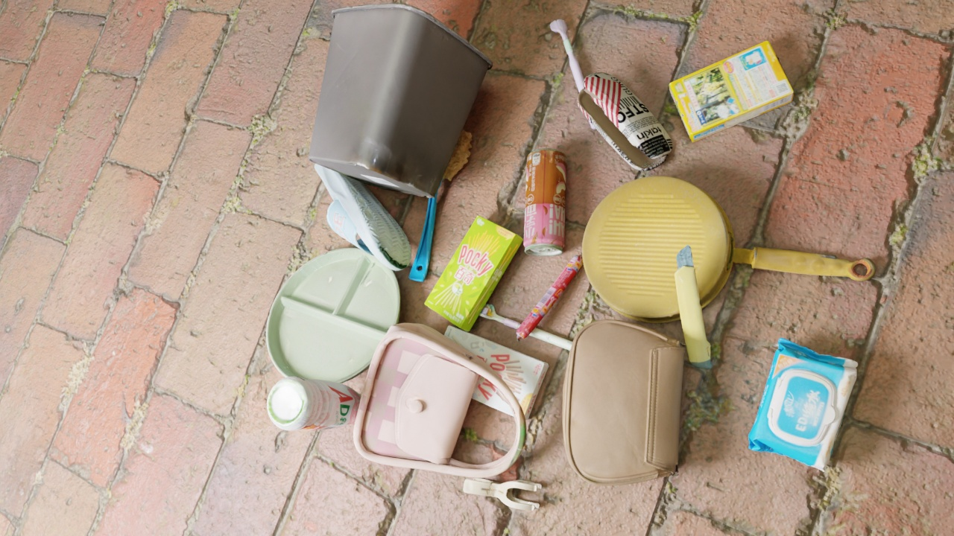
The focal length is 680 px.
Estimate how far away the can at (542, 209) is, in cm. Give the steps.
Endpoints: (547, 148), (543, 255)
True size: about 15.3 cm
Size in the image = sqrt((547 - 543)^2 + (255 - 148)^2) = 107 px
Depth = focal length * true size / size in the image = 680 * 15.3 / 107 = 97.2 cm
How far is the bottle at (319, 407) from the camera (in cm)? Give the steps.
Endpoints: (266, 401), (356, 413)
True size: about 12.5 cm
Size in the image = sqrt((356 - 266)^2 + (413 - 401)^2) = 91 px
Depth = focal length * true size / size in the image = 680 * 12.5 / 91 = 93.4 cm
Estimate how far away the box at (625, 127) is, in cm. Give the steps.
Endpoints: (583, 80), (663, 162)
True size: about 16.3 cm
Size in the image = sqrt((663 - 583)^2 + (162 - 80)^2) = 115 px
Depth = focal length * true size / size in the image = 680 * 16.3 / 115 = 96.4 cm
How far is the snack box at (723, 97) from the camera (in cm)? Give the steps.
Endpoints: (679, 115), (783, 70)
True size: about 15.5 cm
Size in the image = sqrt((783 - 679)^2 + (115 - 70)^2) = 113 px
Depth = focal length * true size / size in the image = 680 * 15.5 / 113 = 93.3 cm
